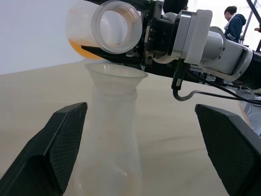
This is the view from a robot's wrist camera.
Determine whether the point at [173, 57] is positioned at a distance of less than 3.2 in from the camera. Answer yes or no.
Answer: no
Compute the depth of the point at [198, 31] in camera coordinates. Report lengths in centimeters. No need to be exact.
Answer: About 17 cm from the camera.
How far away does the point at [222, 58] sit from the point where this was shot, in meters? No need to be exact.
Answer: Close to 0.24 m.
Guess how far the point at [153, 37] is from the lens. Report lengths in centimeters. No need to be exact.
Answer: The point at [153, 37] sits about 18 cm away.
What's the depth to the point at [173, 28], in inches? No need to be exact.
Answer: The point at [173, 28] sits about 7 in away.
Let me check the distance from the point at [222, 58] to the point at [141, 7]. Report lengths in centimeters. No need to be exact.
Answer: I get 15 cm.
